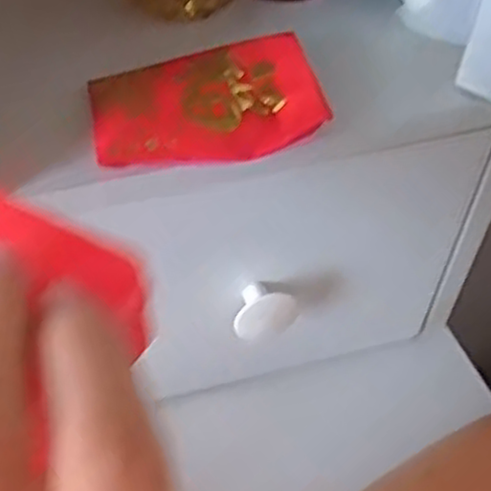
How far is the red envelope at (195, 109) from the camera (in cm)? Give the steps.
Opposite edges: (94, 139), (318, 82)
True size: about 8.1 cm
Apparent size = sqrt((318 - 94)^2 + (139 - 82)^2) = 231 px
Focal length: about 740 px
Distance from the camera = focal length * true size / apparent size = 740 * 8.1 / 231 = 25.9 cm
